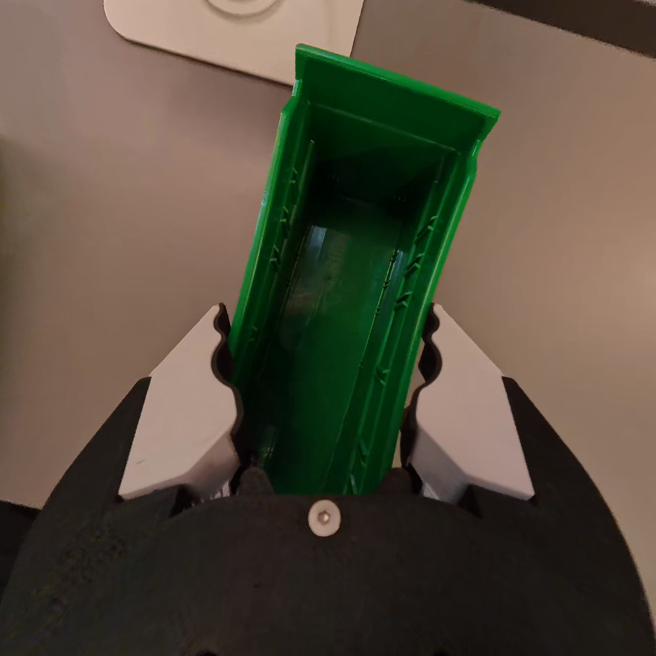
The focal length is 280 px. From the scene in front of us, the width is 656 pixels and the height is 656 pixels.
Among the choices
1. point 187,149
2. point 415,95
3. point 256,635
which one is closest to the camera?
point 256,635

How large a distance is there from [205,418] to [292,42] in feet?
1.119

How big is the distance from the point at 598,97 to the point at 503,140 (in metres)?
0.100

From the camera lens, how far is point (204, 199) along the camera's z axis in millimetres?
264

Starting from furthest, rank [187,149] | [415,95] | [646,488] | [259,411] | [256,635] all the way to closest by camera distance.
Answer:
1. [646,488]
2. [187,149]
3. [259,411]
4. [415,95]
5. [256,635]

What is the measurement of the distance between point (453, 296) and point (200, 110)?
0.985 feet

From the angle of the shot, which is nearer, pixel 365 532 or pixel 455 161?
pixel 365 532

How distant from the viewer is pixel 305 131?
160 mm

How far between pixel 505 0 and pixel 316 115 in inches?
10.89

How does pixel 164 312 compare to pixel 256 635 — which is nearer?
pixel 256 635

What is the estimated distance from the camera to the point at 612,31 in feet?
0.865

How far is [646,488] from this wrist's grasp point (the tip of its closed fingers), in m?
0.395

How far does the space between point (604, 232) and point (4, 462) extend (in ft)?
2.063

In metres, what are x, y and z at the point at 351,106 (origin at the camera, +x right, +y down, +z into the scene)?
(0.012, -0.118, 0.147)

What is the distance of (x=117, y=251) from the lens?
0.865 ft

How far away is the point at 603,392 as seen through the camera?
278mm

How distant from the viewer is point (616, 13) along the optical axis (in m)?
0.263

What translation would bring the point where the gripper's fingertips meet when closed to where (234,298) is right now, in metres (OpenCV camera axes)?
(-0.091, -0.014, 0.116)

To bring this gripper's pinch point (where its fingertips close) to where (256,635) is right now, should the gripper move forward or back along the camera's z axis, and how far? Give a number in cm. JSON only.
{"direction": "back", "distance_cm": 11.5}

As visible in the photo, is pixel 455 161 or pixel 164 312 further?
pixel 164 312

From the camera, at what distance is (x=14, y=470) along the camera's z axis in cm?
26.8

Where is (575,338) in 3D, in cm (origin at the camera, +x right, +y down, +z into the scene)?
(24.8, 1.1, 27.6)

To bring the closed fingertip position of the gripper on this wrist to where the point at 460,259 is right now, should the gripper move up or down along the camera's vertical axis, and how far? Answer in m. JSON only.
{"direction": "up", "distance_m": 0.053}

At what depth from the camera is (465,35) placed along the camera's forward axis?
0.261 m

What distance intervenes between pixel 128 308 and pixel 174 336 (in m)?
0.051

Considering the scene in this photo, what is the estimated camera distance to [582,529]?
5.2cm

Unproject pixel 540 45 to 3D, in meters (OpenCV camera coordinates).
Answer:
(0.203, -0.270, 0.263)
